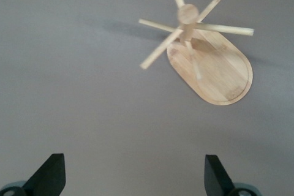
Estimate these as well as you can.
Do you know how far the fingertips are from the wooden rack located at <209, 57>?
about 43.0 cm

